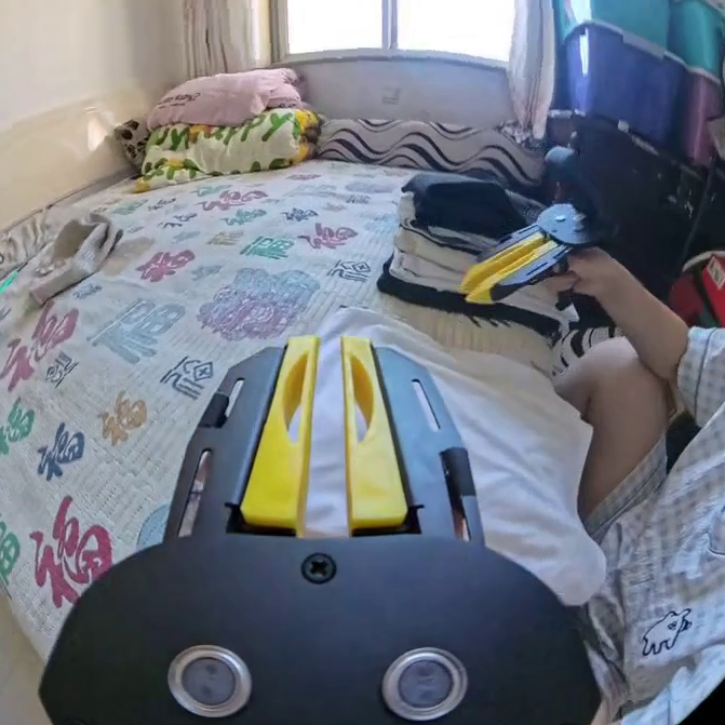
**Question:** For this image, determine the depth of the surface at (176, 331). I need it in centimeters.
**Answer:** About 46.6 centimeters.

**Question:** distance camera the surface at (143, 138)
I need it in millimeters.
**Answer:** I'd estimate 1347 millimeters.

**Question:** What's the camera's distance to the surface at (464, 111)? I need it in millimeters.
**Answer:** 1290 millimeters, roughly.

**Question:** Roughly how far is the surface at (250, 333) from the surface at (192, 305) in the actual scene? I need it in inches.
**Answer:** The distance is about 6.4 inches.

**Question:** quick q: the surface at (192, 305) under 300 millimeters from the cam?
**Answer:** no

